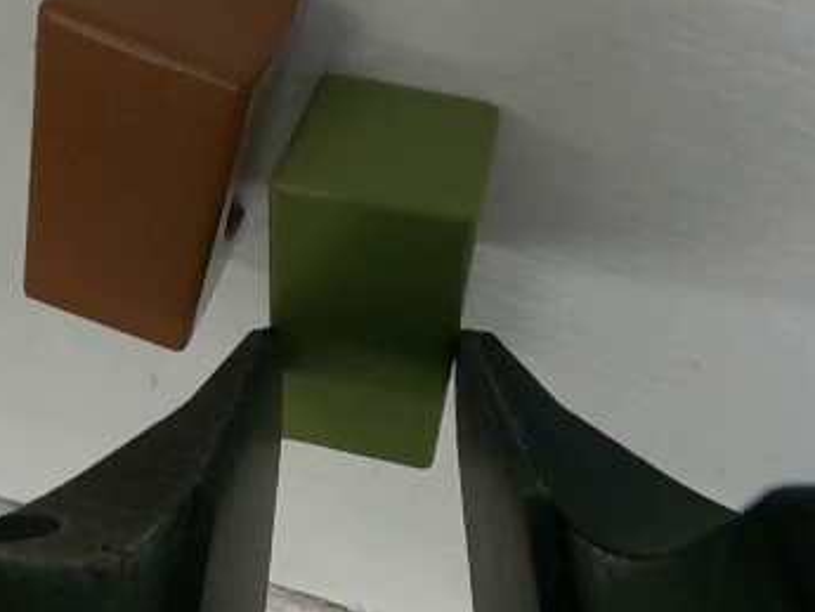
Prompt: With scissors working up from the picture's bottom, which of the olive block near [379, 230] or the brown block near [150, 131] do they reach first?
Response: the olive block

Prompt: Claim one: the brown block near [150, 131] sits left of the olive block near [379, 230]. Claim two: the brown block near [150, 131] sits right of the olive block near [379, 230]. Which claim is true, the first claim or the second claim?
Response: the first claim

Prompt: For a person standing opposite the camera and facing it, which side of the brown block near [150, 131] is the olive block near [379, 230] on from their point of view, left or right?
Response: left

